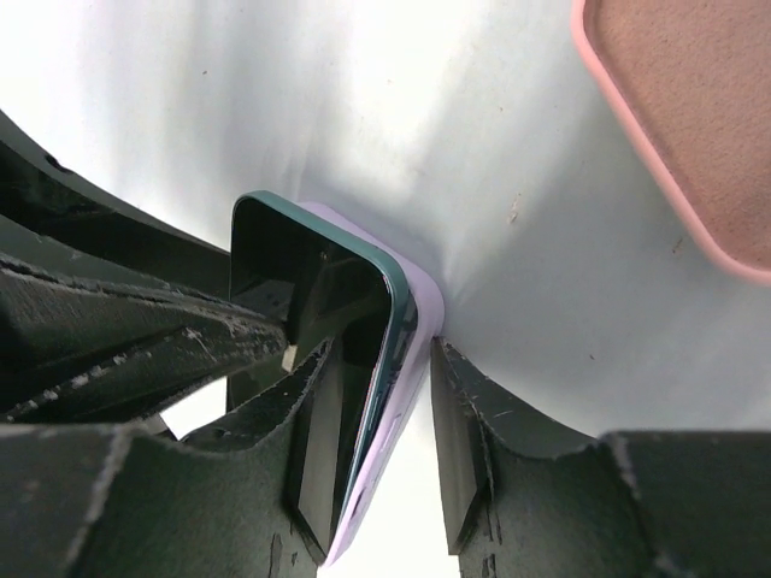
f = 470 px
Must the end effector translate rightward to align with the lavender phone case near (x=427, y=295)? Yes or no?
Yes.
